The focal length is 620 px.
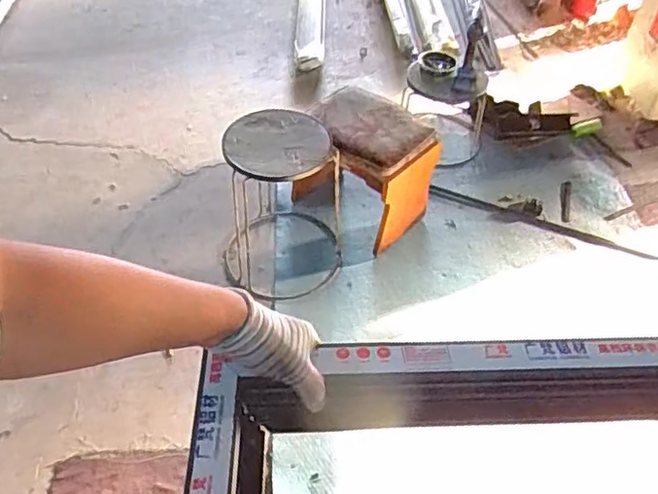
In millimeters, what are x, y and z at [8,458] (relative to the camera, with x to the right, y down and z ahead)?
(-764, 503, 1454)

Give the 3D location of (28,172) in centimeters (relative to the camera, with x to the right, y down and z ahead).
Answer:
(-104.1, -25.8, 211.7)

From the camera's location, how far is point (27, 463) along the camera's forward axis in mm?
1446

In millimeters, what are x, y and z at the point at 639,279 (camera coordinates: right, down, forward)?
(905, 95, 1817)

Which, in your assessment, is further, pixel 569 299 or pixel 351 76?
pixel 351 76

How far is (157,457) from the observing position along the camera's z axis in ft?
4.78

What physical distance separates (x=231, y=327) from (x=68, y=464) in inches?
45.71

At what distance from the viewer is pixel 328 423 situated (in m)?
0.61

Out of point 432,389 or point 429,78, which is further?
point 429,78

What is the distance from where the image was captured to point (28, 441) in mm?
1480

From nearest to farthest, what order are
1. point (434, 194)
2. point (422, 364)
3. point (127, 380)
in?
point (422, 364)
point (127, 380)
point (434, 194)

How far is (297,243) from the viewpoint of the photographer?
1.93 meters

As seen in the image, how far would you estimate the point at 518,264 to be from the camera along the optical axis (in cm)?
186.9

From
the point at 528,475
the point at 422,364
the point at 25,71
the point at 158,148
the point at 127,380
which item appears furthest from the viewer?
the point at 25,71

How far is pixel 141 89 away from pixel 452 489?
6.338ft

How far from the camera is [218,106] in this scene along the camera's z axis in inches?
93.63

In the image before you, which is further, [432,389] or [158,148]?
[158,148]

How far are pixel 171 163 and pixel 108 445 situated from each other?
1073 mm

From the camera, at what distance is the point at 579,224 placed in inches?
78.59

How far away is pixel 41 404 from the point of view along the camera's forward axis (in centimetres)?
156.6

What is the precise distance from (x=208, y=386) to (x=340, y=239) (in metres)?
1.29

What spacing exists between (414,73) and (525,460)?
1302mm

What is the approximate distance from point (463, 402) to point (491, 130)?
1.78 metres
